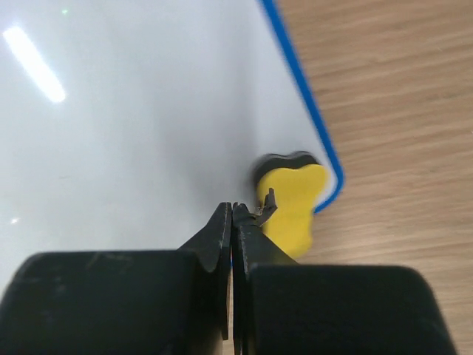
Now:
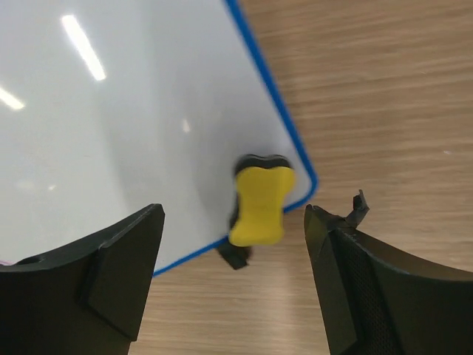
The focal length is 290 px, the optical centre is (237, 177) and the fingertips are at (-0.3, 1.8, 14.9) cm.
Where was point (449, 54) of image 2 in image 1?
[464, 27]
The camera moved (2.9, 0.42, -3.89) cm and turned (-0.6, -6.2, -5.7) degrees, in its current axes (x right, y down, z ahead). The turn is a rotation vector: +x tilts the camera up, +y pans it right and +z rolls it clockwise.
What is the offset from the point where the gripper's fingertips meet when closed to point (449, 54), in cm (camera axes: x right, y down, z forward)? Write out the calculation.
Same point in image 1: (464, 27)
Lens distortion: small
Corrected for the turn = (464, 27) rotated by (0.6, 6.2, 5.7) degrees = (537, 35)
Shift in x = 537 − 449 = 88 px
Pixels from centre = 537 − 237 = 300 px
Depth = (focal length × move right − pixels from centre × move ahead) ÷ shift = (290 × 2.9 − 300 × (-3.89)) ÷ 88 = (841 − (-1167)) ÷ 88 = 2008 ÷ 88 = 22.8 cm
Right of the camera ≈ 16.9 cm
Down from the camera ≈ -9.8 cm
Offset = (right, down, depth) − fingertips = (16.9, -9.8, 22.8) − (-0.3, 1.8, 14.9) = (17.2, -11.6, 7.9) cm
Would closing now pinch that exact spot? no
